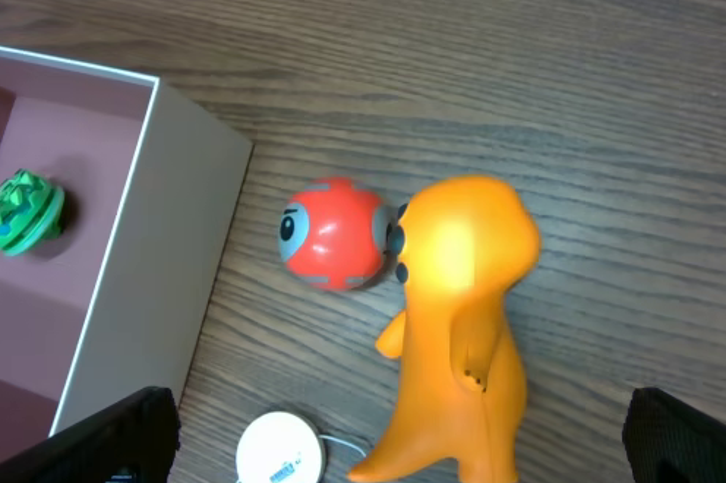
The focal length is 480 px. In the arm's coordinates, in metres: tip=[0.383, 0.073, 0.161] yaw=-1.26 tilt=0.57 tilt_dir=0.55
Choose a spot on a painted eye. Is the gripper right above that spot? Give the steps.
Painted eye: pixel (296, 220)
Spot straight below the gripper: (432, 355)
Gap right in the picture ≈ -0.065 m
Gap up in the picture ≈ 0.061 m
Picture right, in the arm's axes = (cos(yaw), sin(yaw)) = (cos(-1.26), sin(-1.26)) = (0.306, -0.952)
Picture up, in the arm's axes = (-sin(yaw), cos(yaw)) = (0.952, 0.306)
Move = gap right × picture right + gap up × picture up = -0.065 × (0.306, -0.952) + 0.061 × (0.952, 0.306) = (0.038, 0.081) m
Goal = tip + move = (0.383, 0.073) + (0.038, 0.081) = (0.421, 0.154) m
Length of the move = √(0.038² + 0.081²) = 0.089 m
Lined up (within 0.02 m)? 0.089 ≥ 0.02, so no
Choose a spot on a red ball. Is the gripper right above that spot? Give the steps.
Red ball: pixel (334, 220)
Spot straight below the gripper: (432, 355)
Gap right in the picture ≈ -0.047 m
Gap up in the picture ≈ 0.061 m
Picture right, in the arm's axes = (cos(yaw), sin(yaw)) = (cos(-1.26), sin(-1.26)) = (0.306, -0.952)
Picture up, in the arm's axes = (-sin(yaw), cos(yaw)) = (0.952, 0.306)
Move = gap right × picture right + gap up × picture up = -0.047 × (0.306, -0.952) + 0.061 × (0.952, 0.306) = (0.044, 0.063) m
Goal = tip + move = (0.383, 0.073) + (0.044, 0.063) = (0.427, 0.136) m
Length of the move = √(0.044² + 0.063²) = 0.077 m
Lined up (within 0.02 m)? 0.077 ≥ 0.02, so no
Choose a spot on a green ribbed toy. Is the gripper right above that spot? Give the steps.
Green ribbed toy: pixel (19, 217)
Spot straight below the gripper: (432, 355)
Gap right in the picture ≈ -0.242 m
Gap up in the picture ≈ 0.069 m
Picture right, in the arm's axes = (cos(yaw), sin(yaw)) = (cos(-1.26), sin(-1.26)) = (0.306, -0.952)
Picture up, in the arm's axes = (-sin(yaw), cos(yaw)) = (0.952, 0.306)
Move = gap right × picture right + gap up × picture up = -0.242 × (0.306, -0.952) + 0.069 × (0.952, 0.306) = (-0.008, 0.251) m
Goal = tip + move = (0.383, 0.073) + (-0.008, 0.251) = (0.375, 0.324) m
Length of the move = √((-0.008)² + 0.251²) = 0.251 m
Lined up (within 0.02 m)? 0.251 ≥ 0.02, so no
